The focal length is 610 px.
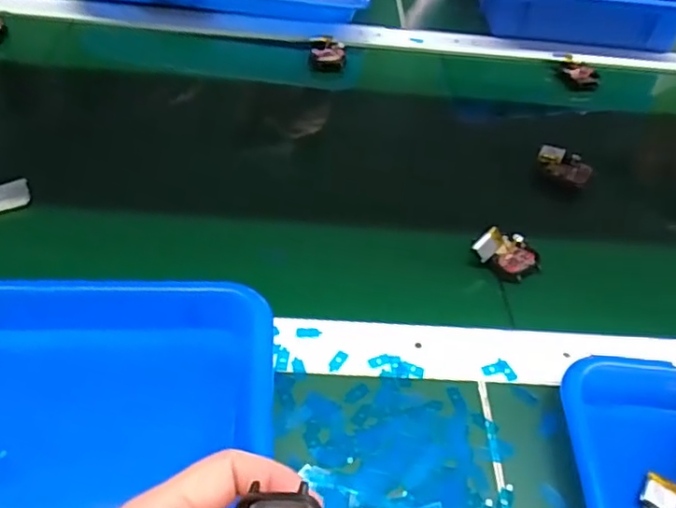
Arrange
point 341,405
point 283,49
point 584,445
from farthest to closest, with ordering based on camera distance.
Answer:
point 283,49, point 341,405, point 584,445

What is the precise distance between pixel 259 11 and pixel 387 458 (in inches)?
20.37

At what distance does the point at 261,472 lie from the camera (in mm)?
241

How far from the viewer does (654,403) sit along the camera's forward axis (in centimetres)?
38.1

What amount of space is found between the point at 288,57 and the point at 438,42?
170 mm

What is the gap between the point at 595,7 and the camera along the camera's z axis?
0.71m

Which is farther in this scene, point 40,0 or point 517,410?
point 40,0

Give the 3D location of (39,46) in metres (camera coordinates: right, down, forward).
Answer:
(-0.315, -0.219, 0.647)

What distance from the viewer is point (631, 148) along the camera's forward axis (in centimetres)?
119.5

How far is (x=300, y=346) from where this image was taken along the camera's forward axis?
1.264ft

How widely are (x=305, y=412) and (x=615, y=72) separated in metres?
0.61

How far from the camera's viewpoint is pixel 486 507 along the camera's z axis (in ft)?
1.07

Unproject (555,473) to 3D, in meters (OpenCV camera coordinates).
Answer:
(0.122, 0.124, 0.345)

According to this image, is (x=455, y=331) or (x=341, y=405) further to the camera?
(x=455, y=331)

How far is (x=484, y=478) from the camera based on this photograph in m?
0.34

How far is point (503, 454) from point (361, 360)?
99 mm

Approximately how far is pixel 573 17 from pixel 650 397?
50.0 cm

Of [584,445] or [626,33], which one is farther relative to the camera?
[626,33]

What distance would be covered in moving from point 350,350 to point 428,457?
81mm

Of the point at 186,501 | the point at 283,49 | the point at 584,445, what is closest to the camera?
the point at 186,501

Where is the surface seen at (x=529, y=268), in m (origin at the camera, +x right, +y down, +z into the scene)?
(0.140, 0.011, 0.447)

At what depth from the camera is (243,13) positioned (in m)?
0.67

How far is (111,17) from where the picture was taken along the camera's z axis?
664mm
